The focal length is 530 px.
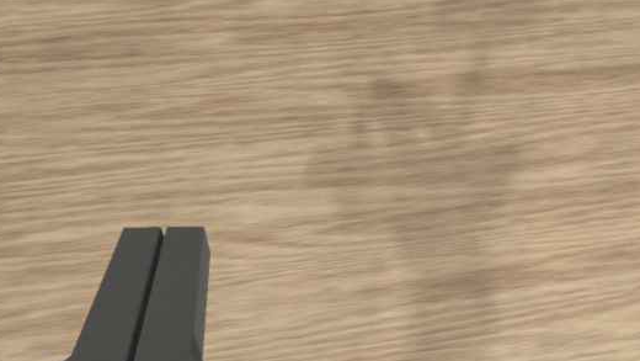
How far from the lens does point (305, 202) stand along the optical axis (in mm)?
409

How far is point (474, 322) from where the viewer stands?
401mm

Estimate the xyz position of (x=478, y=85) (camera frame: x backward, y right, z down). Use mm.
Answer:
(-447, 134, -80)

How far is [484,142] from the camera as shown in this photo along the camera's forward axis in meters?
0.436

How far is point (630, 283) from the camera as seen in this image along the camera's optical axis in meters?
0.421

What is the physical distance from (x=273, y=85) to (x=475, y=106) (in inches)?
6.68

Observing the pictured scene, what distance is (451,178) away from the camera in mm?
426

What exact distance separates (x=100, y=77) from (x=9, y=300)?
0.177m

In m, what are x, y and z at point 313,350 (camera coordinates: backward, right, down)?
(-0.384, -0.005, 0.124)

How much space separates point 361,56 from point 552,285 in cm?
23.9

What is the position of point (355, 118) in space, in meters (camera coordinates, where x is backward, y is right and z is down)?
(-0.429, 0.029, -0.050)

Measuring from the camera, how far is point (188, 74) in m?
0.423

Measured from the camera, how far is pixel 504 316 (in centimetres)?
40.4

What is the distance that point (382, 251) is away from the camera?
40.6cm

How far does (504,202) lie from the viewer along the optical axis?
426 millimetres
